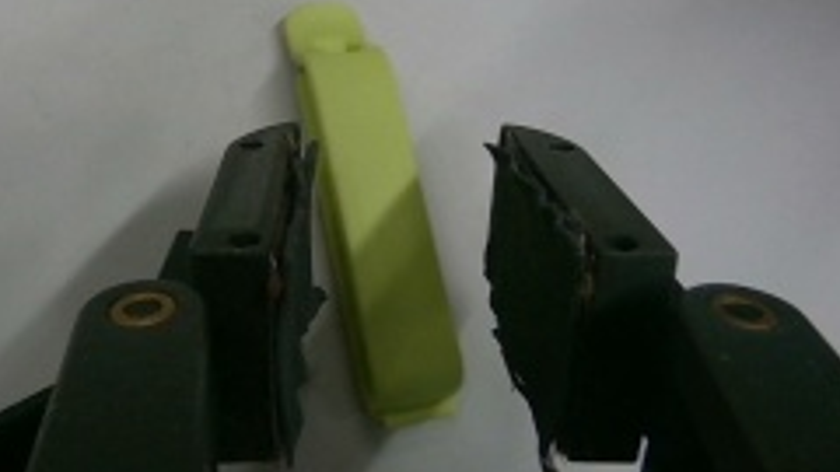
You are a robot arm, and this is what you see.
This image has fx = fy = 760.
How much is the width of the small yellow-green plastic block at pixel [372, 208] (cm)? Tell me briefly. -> The small yellow-green plastic block at pixel [372, 208] is approximately 1.4cm in width.
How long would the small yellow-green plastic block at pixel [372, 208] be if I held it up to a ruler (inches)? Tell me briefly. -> The estimate for the length of the small yellow-green plastic block at pixel [372, 208] is 2.7in.
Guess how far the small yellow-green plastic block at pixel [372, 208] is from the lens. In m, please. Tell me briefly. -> The z-distance from the camera to the small yellow-green plastic block at pixel [372, 208] is 0.107m.
